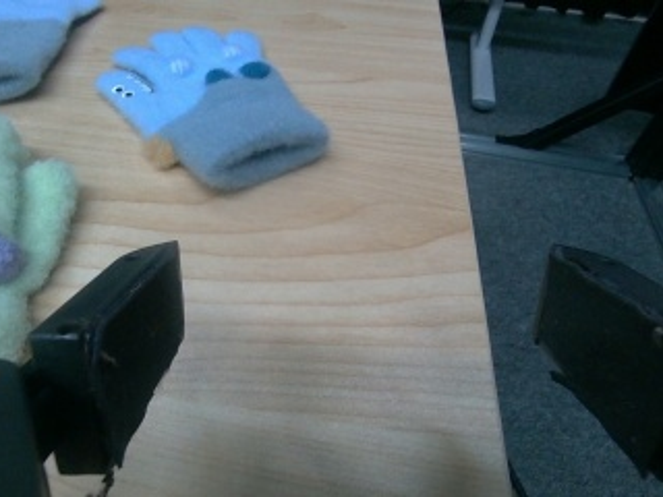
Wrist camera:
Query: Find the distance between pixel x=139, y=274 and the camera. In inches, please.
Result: About 3.1 in.
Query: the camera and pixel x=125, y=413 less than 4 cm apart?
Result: No.
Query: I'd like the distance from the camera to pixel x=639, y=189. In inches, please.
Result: About 45.9 in.
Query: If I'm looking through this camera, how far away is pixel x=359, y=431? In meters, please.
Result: About 0.117 m.
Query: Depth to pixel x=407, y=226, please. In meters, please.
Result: About 0.166 m.
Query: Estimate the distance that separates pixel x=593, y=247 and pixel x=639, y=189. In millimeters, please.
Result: About 271 mm.
